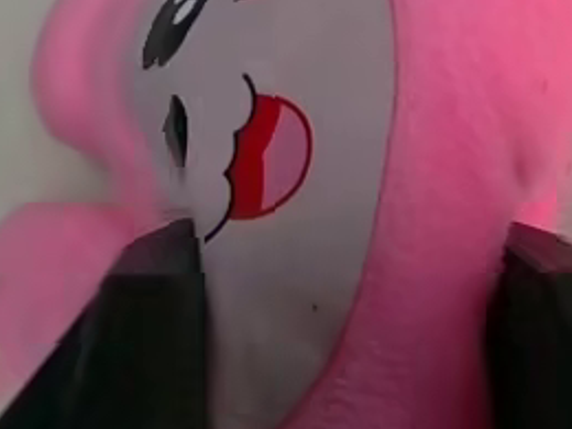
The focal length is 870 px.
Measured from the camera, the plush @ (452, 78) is 82 mm away.
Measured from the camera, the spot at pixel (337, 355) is 80 mm away.
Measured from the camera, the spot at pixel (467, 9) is 85 mm away.
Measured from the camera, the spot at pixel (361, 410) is 80 mm away.
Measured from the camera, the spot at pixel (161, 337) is 70 mm away.
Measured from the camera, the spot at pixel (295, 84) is 88 mm away.
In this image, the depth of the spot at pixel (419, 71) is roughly 81 mm.
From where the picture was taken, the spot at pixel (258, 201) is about 88 mm away.
